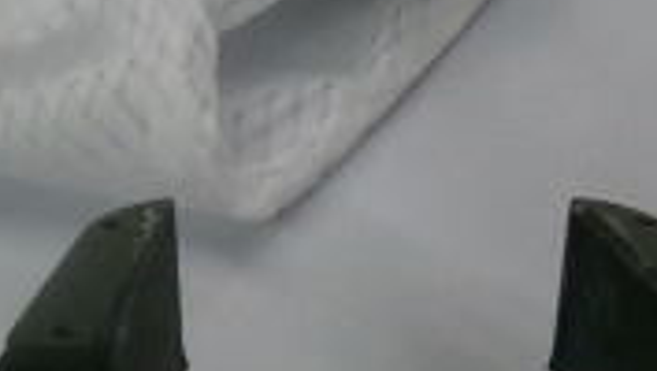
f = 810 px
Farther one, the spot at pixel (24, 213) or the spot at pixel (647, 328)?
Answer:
The spot at pixel (24, 213) sits farther back.
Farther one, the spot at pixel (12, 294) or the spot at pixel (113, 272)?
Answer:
The spot at pixel (12, 294) sits farther back.
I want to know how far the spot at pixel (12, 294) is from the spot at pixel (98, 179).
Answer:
Roughly 1.3 inches in a straight line.
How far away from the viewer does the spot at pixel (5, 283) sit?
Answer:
About 6.7 inches.
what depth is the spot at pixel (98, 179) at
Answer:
The camera is 6.2 inches from the spot at pixel (98, 179).
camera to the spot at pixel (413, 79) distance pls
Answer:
Somewhere near 7.0 inches.
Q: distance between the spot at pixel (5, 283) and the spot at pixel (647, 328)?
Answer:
Best guess: 5.4 inches.
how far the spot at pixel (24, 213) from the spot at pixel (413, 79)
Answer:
It comes to 3.6 inches.
